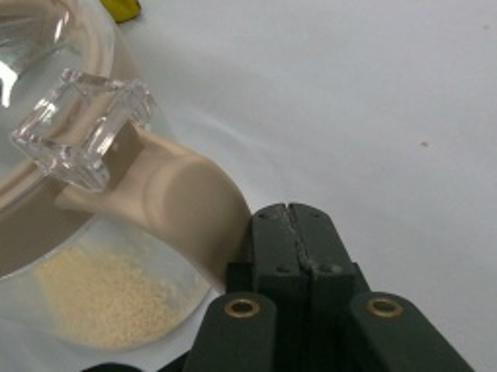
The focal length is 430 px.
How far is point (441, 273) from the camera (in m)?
0.14
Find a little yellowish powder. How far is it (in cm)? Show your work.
Position in the image: (112, 312)
Edges: (55, 317), (149, 278)
Apparent size = sqrt((149 - 55)^2 + (317 - 278)^2) = 102 px
Real size ≈ 4.0 cm
Depth = focal length * real size / apparent size = 430 * 4.0 / 102 = 16.9 cm
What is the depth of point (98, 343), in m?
0.15
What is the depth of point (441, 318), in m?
0.14
